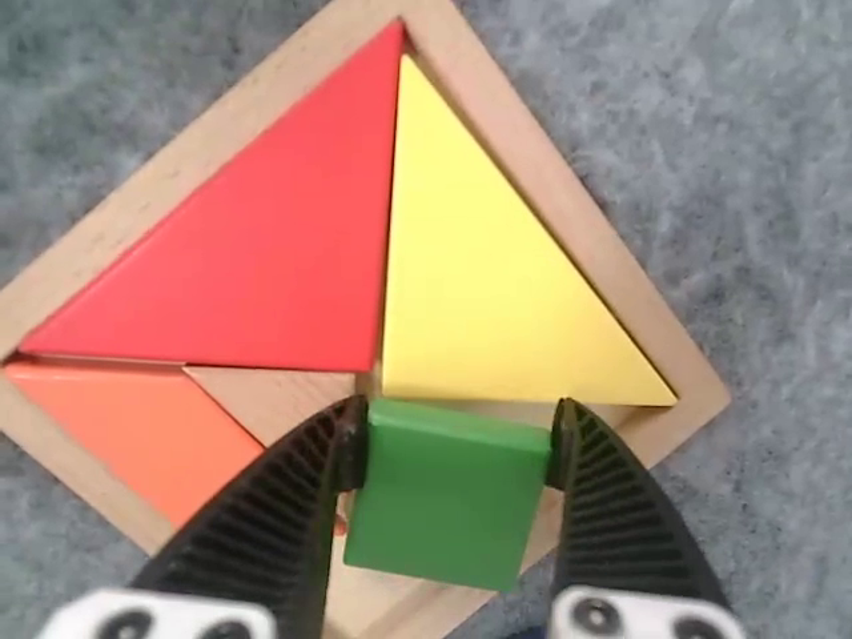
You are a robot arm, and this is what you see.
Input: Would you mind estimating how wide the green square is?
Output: 3.4 cm
